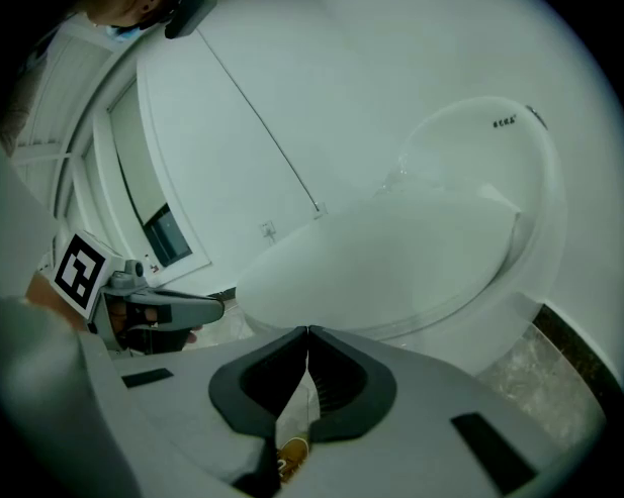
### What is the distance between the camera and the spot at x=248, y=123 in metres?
0.719 metres.

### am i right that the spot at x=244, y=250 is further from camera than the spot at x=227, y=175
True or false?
True.

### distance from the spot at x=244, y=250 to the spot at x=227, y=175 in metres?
0.514 metres.

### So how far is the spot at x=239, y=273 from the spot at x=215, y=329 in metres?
0.458 metres.

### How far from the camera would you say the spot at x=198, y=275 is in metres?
1.099 metres.

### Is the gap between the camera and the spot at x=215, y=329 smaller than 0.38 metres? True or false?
False.

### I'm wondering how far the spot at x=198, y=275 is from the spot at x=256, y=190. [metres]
0.876 metres.

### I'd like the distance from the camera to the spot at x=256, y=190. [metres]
0.873 metres.

